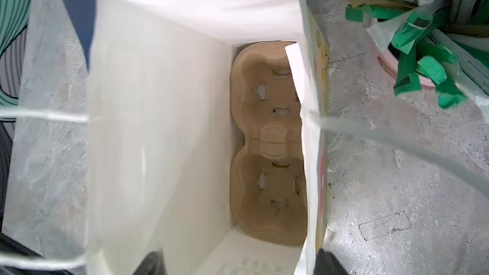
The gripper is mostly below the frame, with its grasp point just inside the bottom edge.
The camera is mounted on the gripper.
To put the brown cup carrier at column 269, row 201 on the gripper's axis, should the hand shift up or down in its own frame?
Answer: Move down.
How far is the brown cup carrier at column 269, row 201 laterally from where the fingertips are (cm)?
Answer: Around 4.1 centimetres to the right.
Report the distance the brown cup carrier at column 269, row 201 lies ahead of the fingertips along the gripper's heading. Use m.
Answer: 0.214 metres forward.
